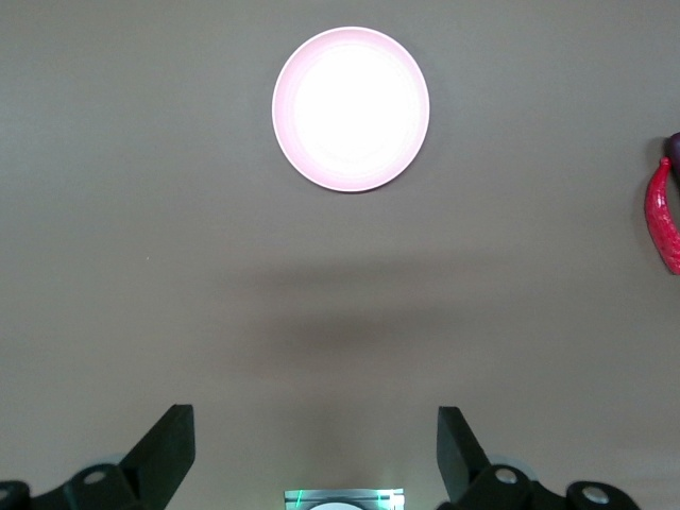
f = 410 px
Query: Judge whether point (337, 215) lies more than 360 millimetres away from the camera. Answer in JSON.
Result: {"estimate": true}
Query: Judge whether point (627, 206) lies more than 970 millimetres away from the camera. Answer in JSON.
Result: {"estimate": false}
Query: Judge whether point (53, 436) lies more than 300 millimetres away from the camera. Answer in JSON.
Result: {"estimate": true}
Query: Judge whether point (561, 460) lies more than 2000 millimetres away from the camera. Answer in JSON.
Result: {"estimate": false}
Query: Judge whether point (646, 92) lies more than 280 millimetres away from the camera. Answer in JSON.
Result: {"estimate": true}
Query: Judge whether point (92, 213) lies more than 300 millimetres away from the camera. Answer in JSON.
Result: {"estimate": true}
